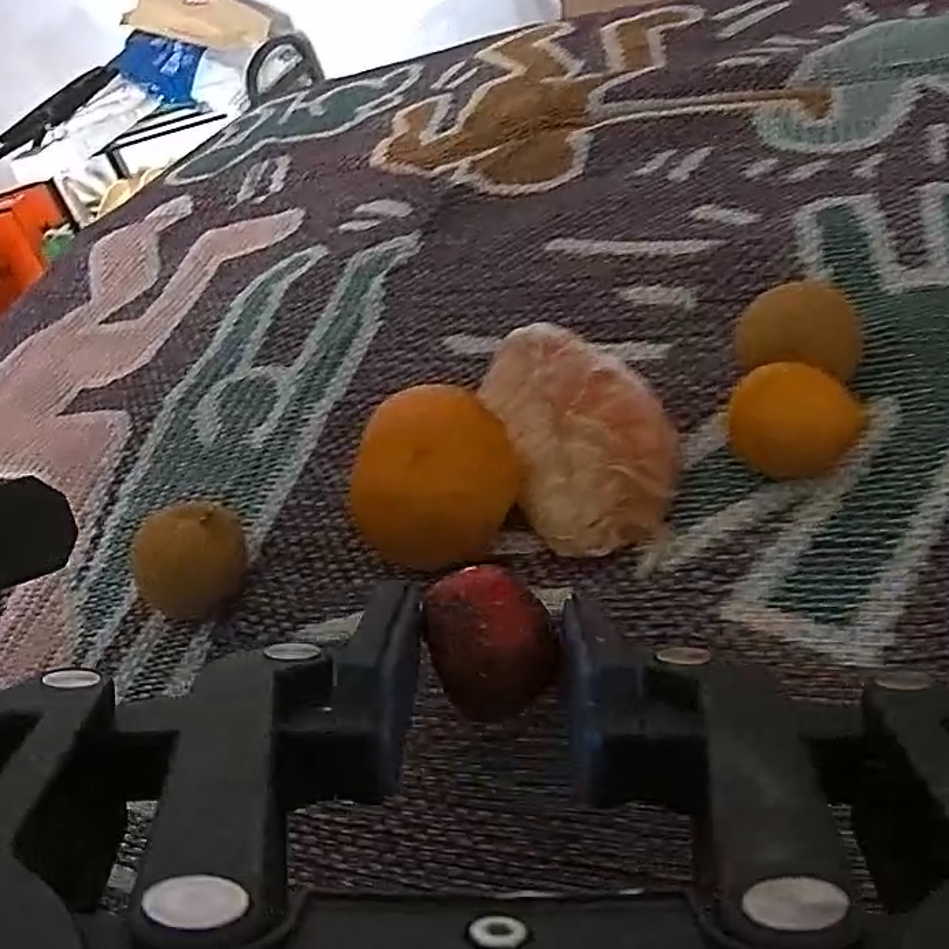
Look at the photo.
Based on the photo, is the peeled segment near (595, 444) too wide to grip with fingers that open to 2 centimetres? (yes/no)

Yes

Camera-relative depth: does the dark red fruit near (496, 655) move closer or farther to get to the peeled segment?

farther

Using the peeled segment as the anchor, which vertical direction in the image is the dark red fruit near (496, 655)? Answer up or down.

down

